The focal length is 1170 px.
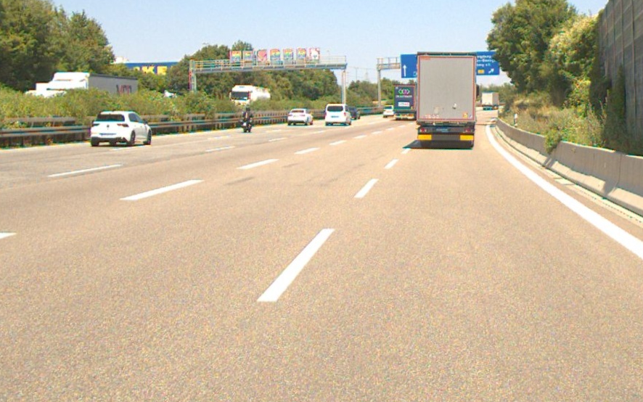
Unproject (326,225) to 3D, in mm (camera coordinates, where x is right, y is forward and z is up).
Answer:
(76, 16496, -317)

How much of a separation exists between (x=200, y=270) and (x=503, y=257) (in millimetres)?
3220

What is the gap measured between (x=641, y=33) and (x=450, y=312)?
69.9 feet

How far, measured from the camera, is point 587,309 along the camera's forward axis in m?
9.18

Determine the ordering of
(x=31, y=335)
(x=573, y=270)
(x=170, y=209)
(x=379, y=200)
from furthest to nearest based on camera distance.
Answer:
1. (x=379, y=200)
2. (x=170, y=209)
3. (x=573, y=270)
4. (x=31, y=335)

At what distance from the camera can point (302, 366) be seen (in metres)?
7.34

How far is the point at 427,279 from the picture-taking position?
11.0 meters

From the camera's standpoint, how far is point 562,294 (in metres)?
9.96

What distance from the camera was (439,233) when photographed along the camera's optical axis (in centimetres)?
1515

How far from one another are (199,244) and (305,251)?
156 centimetres

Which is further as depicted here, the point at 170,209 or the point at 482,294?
the point at 170,209

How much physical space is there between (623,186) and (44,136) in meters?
38.3

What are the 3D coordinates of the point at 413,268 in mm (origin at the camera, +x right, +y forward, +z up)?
(926, 11837, -645)

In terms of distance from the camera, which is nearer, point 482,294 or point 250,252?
point 482,294

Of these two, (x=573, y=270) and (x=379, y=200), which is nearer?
(x=573, y=270)

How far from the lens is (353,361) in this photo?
7447 mm

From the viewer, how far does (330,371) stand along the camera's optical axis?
7.15m

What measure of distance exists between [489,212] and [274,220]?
11.4 feet

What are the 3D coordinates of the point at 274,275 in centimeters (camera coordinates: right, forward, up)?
(-43, 1136, -67)

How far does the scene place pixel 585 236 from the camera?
48.4 feet

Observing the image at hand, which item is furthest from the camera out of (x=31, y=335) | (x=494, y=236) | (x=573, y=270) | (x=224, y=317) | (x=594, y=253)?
(x=494, y=236)

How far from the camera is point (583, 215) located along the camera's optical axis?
703 inches

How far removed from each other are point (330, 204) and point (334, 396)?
13.7 m
